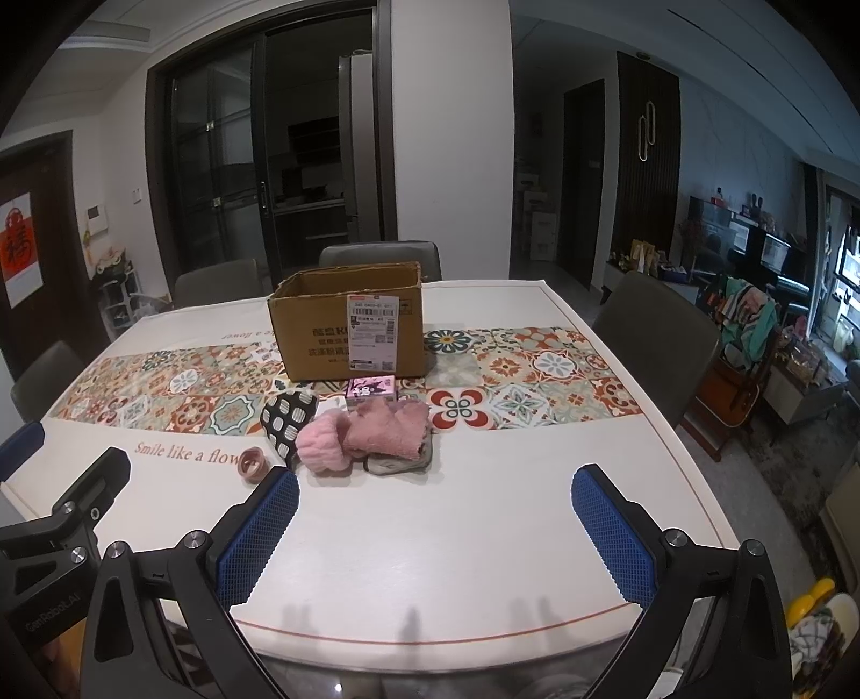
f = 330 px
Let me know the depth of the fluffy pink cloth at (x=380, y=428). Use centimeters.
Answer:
37.0 cm.
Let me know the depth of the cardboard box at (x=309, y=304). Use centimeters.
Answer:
44.1 cm.
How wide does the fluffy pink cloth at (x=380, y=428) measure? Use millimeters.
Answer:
91 mm.
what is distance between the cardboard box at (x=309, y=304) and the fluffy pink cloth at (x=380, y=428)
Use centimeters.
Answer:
21.0 cm.
